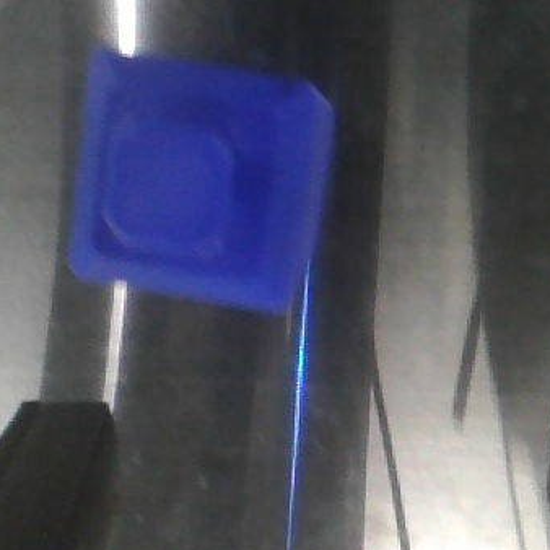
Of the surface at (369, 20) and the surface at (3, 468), the surface at (369, 20) is lower.
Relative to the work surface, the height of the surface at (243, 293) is 6.4 cm.
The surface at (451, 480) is 0.0 cm above the work surface.
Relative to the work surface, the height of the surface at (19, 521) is 14.2 cm.
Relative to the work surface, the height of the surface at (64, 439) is 12.8 cm.
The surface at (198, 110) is 7.1 cm above the work surface.
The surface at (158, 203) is 7.4 cm above the work surface.
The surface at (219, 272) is 6.9 cm above the work surface.
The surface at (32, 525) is 14.2 cm above the work surface.
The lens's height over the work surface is 22.4 cm.
